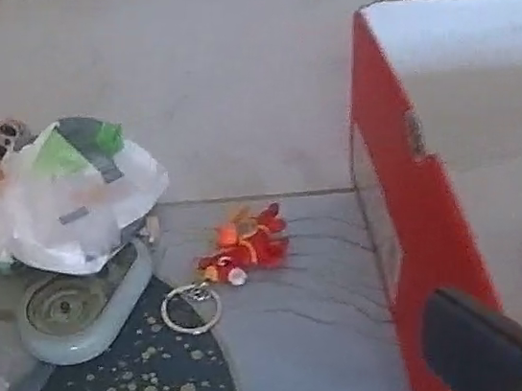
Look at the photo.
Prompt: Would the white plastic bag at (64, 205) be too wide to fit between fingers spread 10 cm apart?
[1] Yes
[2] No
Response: 2

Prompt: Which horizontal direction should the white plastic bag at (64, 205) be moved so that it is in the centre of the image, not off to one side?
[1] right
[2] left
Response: 1

